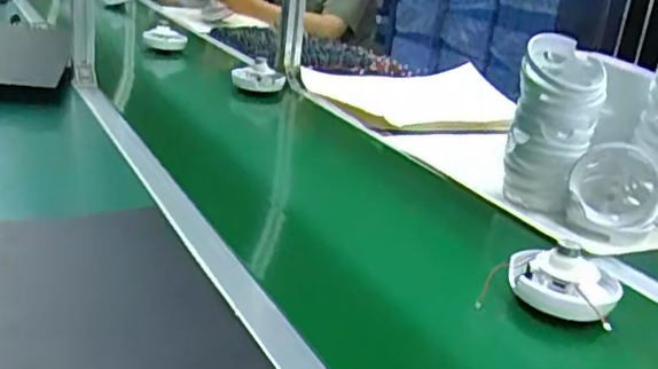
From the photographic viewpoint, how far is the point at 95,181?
1292mm

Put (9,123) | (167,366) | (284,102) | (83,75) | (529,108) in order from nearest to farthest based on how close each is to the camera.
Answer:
(167,366)
(529,108)
(9,123)
(83,75)
(284,102)

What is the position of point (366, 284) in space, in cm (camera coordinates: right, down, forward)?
(8.3, 22.4, 154.6)

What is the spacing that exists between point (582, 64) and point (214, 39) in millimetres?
1522

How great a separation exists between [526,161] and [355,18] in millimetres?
1379

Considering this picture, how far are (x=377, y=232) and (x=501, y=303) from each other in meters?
0.793

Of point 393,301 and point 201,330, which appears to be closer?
point 201,330

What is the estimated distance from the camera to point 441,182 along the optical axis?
4.201 feet

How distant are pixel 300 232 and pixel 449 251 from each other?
39.6cm

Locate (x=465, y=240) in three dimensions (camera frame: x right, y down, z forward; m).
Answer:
(0.265, 0.108, 1.342)

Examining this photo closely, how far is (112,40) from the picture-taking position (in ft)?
8.100

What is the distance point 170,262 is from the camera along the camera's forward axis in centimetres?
71.8

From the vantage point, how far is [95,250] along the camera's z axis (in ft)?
2.285

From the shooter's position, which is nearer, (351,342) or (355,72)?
(351,342)

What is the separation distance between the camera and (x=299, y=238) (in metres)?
1.612

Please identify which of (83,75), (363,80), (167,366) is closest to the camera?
(167,366)

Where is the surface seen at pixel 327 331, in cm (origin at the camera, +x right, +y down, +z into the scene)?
(-0.4, 33.3, 156.5)

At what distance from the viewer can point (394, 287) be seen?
4.938 feet

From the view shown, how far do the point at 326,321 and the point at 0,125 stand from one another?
0.791 m

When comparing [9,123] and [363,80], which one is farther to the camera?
[363,80]

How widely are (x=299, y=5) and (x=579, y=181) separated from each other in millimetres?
749

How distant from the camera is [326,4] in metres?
2.329

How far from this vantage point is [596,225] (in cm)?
90.0
